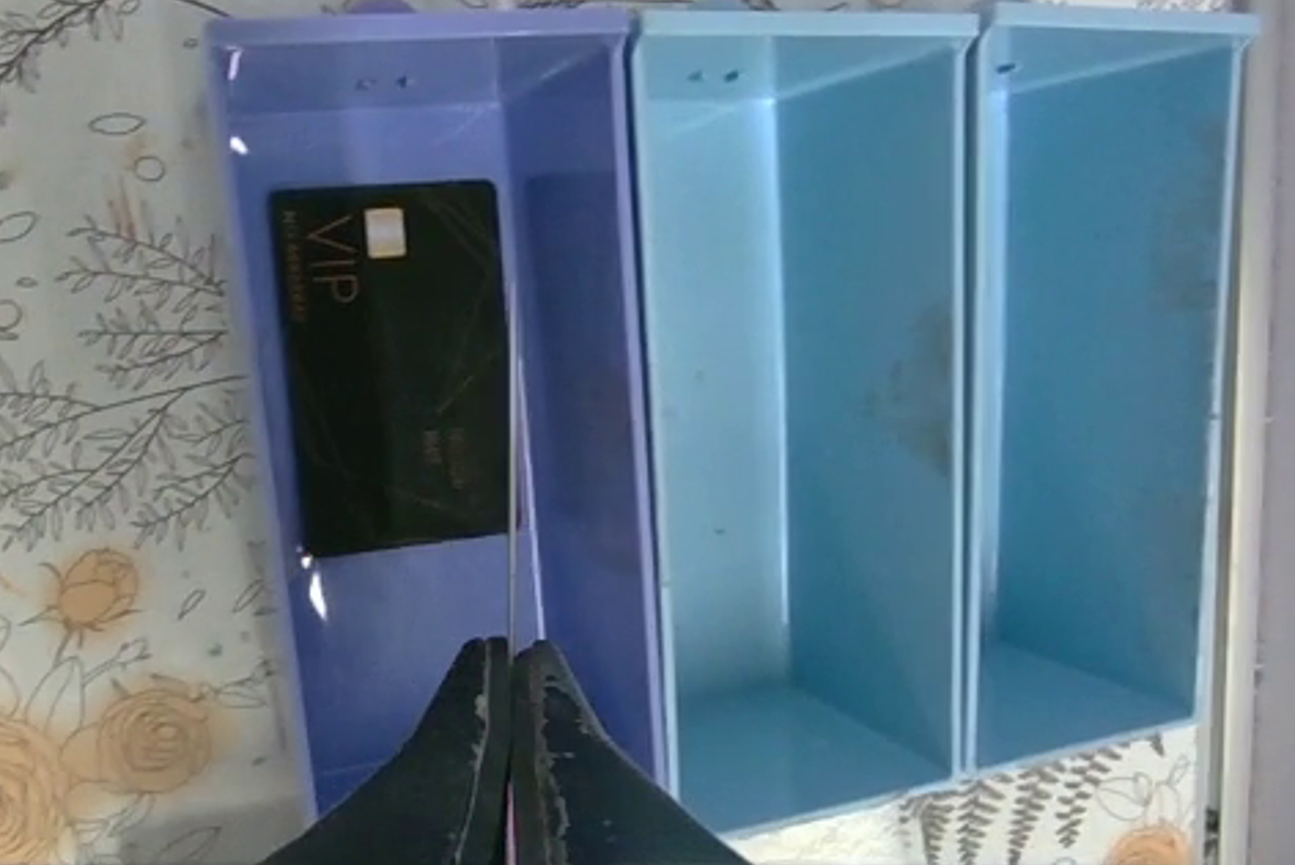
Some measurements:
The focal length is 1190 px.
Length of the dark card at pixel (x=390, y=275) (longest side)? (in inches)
About 3.3 in
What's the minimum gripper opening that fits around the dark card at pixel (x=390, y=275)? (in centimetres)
About 5.2 cm
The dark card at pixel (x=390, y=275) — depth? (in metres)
About 0.277 m
